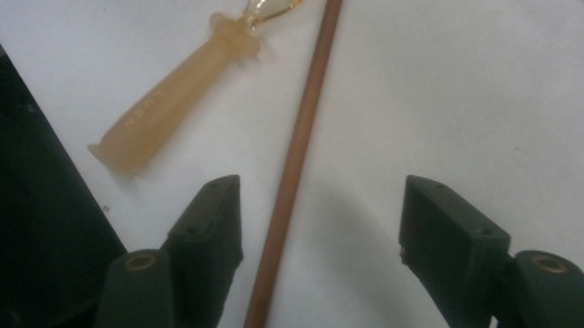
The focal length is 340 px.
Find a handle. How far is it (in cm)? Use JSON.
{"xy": [135, 138], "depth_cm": 12.9}
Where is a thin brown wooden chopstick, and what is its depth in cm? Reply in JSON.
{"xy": [285, 200], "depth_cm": 13.8}
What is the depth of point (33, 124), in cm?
21.0
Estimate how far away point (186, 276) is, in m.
0.069
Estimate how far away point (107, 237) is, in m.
0.165
